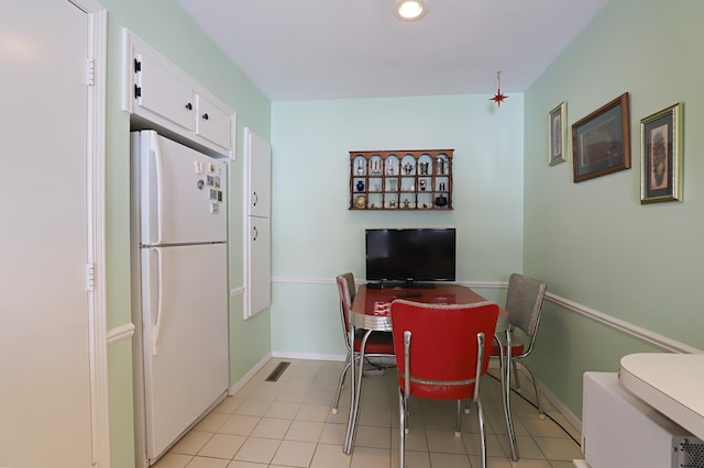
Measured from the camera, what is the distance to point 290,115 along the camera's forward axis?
3182mm

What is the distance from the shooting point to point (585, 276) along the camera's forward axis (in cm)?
197

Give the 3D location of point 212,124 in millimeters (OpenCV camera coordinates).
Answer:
(-1012, -796, 2168)

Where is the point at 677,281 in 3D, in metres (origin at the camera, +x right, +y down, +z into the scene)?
(1.46, 0.21, 1.34)

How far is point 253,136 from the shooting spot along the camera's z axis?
107 inches

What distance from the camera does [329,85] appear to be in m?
2.80

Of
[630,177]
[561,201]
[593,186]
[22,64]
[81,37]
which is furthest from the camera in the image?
[561,201]

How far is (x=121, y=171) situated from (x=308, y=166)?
1.87 meters

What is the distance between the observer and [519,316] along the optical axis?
88.0 inches

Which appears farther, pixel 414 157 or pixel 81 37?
pixel 414 157

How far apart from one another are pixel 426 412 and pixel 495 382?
2.80 ft

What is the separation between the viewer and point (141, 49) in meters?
1.54

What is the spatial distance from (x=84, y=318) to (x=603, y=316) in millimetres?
2698

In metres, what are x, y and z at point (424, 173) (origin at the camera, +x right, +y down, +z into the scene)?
(0.72, -0.61, 2.97)

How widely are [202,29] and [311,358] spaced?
9.91 feet

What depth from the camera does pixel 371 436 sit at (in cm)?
195

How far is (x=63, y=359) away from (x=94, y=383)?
0.19 metres

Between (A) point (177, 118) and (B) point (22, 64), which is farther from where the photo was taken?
(A) point (177, 118)

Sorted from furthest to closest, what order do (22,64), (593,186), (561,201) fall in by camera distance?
(561,201)
(593,186)
(22,64)

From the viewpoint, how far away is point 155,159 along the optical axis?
1.58 meters

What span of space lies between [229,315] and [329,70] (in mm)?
2214

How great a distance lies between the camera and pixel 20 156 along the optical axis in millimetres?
1055

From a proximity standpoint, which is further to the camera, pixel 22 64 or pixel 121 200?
pixel 121 200
